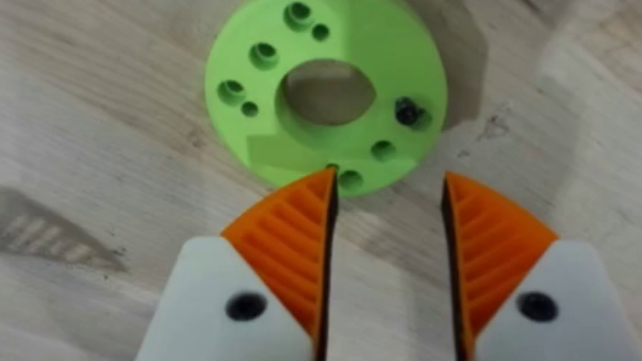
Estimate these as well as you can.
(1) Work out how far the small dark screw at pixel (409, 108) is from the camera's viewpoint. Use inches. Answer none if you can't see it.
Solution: roughly 7.4 inches
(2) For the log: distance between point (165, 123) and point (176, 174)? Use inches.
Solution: roughly 1.0 inches
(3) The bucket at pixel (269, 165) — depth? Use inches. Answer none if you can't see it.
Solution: none
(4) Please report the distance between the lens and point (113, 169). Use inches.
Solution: roughly 9.5 inches
